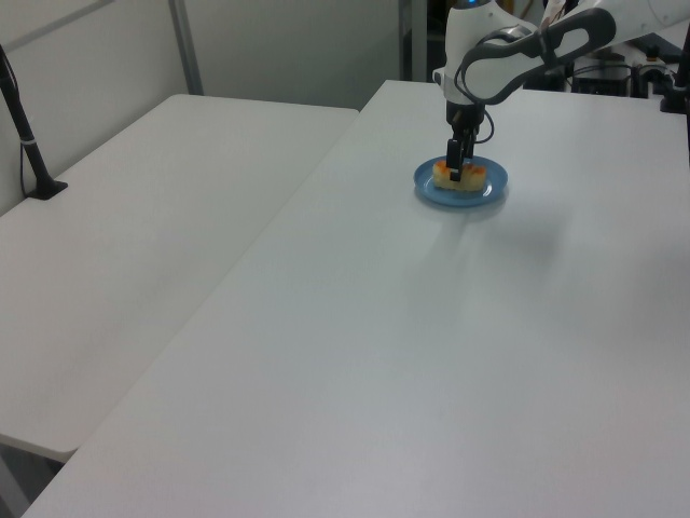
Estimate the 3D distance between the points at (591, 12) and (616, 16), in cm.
3.5
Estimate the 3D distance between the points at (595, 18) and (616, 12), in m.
0.03
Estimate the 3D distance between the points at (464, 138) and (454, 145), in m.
0.03
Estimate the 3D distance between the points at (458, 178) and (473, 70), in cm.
29.6
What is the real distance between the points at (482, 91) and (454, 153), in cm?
20.4
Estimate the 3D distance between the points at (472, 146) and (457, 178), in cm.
10.1
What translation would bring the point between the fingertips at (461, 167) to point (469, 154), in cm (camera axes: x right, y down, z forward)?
2.0, -3.1, 2.4
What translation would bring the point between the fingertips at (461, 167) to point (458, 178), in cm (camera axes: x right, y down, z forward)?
-1.4, 2.8, -4.2
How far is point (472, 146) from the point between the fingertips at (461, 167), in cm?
5.3
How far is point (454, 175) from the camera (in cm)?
133.2
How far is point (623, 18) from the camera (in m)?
0.96
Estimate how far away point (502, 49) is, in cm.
105.2
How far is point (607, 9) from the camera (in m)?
0.96
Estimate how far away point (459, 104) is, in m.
1.27
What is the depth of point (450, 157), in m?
1.29
